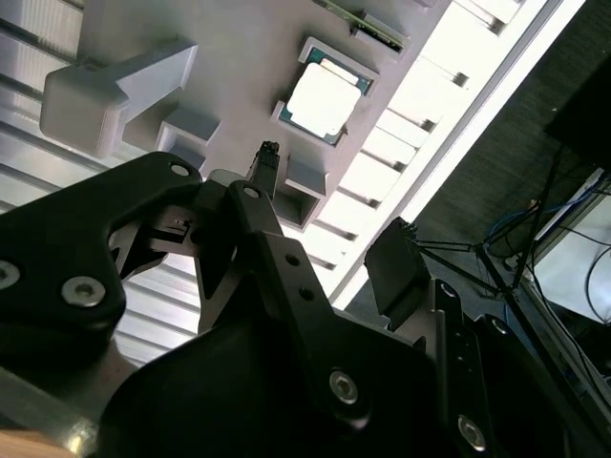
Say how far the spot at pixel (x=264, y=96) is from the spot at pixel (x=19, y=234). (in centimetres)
24.1 centimetres
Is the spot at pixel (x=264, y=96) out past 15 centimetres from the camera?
Yes
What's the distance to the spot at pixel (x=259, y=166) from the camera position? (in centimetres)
13.4 centimetres
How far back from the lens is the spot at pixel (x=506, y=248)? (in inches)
51.9 inches
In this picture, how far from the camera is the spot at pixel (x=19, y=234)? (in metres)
0.065 metres
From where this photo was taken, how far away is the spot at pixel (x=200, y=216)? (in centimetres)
10.3 centimetres
